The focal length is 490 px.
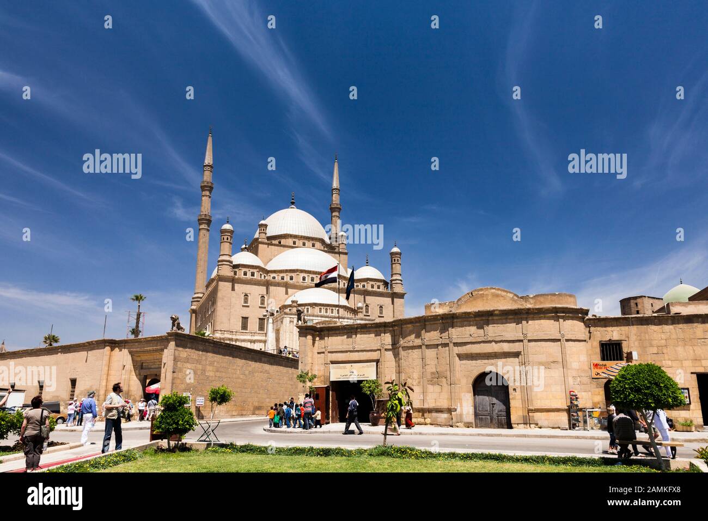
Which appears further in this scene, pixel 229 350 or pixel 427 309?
pixel 229 350

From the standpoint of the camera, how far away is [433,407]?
22.9 metres

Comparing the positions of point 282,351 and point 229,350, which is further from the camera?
point 282,351

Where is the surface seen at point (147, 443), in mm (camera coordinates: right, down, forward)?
(-5748, 5096, 13492)

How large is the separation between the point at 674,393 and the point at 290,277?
60.4 metres

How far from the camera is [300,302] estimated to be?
193 feet

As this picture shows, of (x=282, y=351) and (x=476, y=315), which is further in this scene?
(x=282, y=351)

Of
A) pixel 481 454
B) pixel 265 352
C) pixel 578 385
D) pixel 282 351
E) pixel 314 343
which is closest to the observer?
pixel 481 454

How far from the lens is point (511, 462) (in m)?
10.9

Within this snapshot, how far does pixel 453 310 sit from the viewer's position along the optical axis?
78.5 ft

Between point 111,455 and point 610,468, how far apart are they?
1099cm

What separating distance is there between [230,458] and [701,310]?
933 inches

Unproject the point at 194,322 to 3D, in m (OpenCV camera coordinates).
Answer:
(-24.57, 9.50, 74.56)

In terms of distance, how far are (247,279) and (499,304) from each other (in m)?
47.4

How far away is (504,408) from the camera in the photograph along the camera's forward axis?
22.0 meters

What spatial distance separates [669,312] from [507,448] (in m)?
16.1

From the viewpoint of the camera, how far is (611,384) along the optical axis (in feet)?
40.1

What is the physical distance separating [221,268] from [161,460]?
55.3 metres

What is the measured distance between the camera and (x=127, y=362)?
28594 millimetres

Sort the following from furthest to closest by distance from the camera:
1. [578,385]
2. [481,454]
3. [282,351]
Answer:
[282,351] > [578,385] > [481,454]

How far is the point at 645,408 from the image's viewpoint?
37.5 ft

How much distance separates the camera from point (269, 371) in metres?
35.2
